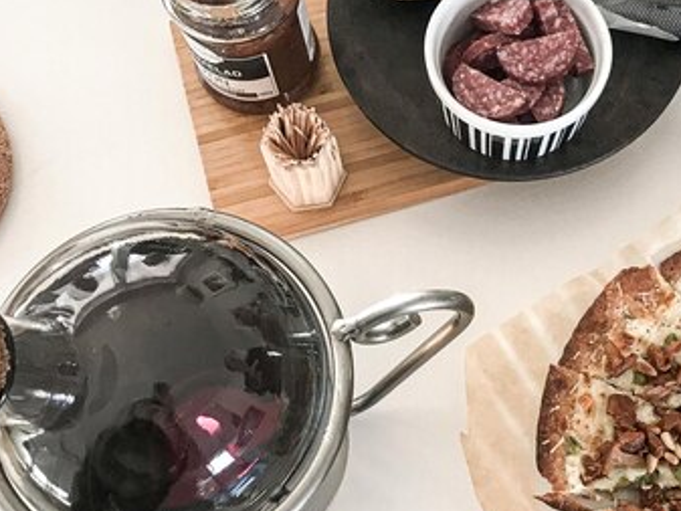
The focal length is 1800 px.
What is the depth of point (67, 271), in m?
0.780
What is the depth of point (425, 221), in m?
0.928
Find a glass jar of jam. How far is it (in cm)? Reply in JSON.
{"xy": [249, 27], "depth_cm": 85.4}
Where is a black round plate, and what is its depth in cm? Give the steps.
Pixel: (417, 108)
Edge pixels: (336, 63), (667, 99)
Size in the image = sqrt((667 - 336)**2 + (99 - 63)**2) = 333 px
Real size ~ 16.8 cm
Distance from the camera = focal length * real size / size in the image = 1800 * 16.8 / 333 = 90.8 cm
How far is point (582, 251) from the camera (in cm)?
92.1
